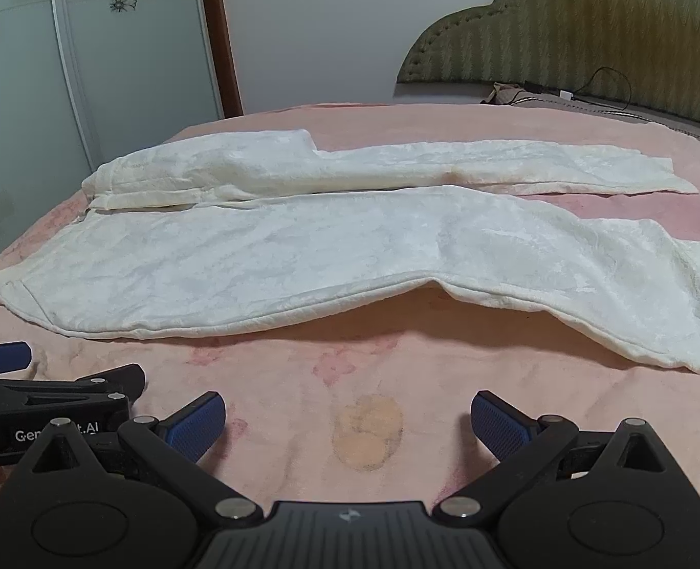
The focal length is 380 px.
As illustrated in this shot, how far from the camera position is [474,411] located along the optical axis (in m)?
0.135

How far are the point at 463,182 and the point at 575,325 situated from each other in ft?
0.735

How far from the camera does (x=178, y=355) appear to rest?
21.6 centimetres

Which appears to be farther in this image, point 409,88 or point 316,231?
point 409,88

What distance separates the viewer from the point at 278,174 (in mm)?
377

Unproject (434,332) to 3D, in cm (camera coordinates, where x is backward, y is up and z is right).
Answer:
(-21.1, -2.7, 4.7)

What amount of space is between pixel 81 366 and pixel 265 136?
0.349 m

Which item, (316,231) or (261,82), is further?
(261,82)

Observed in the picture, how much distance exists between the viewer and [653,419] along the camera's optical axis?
0.136 meters

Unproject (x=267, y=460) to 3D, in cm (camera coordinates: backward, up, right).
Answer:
(-15.5, -7.8, -3.7)

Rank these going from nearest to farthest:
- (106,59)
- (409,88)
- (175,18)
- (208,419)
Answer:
1. (208,419)
2. (106,59)
3. (175,18)
4. (409,88)

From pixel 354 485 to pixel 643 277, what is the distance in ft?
0.791

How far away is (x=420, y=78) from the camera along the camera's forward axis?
4.627 feet

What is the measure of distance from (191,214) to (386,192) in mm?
202

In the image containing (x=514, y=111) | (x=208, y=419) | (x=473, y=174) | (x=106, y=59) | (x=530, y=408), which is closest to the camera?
(x=208, y=419)

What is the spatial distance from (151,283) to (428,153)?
0.362 metres

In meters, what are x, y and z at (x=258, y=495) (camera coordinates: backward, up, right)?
(-0.141, -0.088, -0.039)

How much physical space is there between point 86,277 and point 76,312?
0.065 m

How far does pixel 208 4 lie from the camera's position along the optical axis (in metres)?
1.316

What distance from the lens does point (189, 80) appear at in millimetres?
1325

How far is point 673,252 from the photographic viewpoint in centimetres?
22.7

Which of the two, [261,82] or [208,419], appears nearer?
[208,419]

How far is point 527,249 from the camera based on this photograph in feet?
0.833
